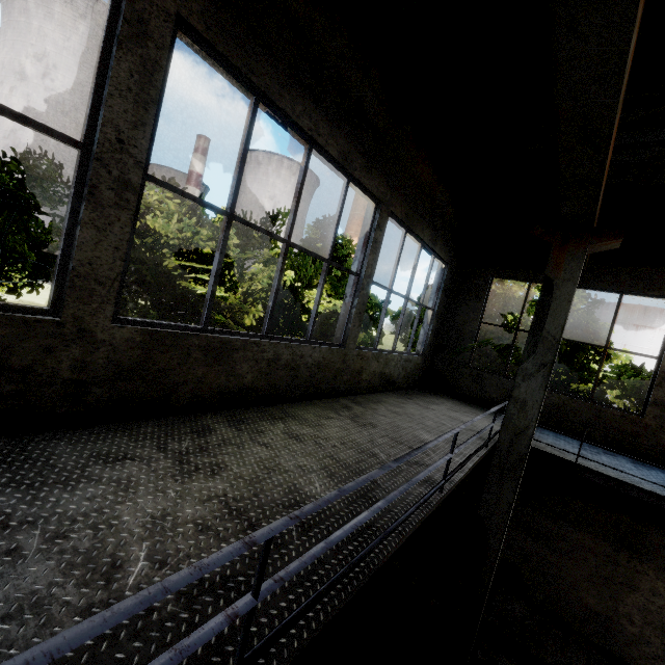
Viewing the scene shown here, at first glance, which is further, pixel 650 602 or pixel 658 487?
pixel 650 602

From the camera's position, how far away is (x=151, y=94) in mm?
2703

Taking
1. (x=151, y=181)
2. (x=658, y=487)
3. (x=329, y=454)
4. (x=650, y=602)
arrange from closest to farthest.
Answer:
(x=151, y=181)
(x=329, y=454)
(x=658, y=487)
(x=650, y=602)

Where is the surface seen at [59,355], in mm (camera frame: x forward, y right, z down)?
(2625, -2153, 185)

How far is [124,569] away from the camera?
1642 millimetres

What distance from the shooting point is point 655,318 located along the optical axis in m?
44.6

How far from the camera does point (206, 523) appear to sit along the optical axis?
210 centimetres

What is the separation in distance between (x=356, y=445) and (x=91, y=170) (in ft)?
12.0

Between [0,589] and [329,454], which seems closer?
[0,589]

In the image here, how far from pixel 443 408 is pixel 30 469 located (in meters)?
6.96

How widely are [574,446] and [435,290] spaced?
4.76 m

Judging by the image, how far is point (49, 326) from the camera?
253 cm

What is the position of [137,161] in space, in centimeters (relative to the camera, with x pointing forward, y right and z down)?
(274, -160, -141)

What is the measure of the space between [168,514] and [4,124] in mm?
74740

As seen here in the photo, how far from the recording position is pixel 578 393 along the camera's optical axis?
39.7 feet

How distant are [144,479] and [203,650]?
51.9 inches

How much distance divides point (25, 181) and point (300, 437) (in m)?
16.1

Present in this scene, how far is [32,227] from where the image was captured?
1433 centimetres

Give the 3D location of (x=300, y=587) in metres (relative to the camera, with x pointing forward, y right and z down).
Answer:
(1.80, -0.17, 1.38)

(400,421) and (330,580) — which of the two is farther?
(400,421)

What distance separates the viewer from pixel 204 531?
203 cm

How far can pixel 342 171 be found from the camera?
4875 millimetres

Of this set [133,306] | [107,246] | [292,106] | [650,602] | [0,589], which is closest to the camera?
[0,589]
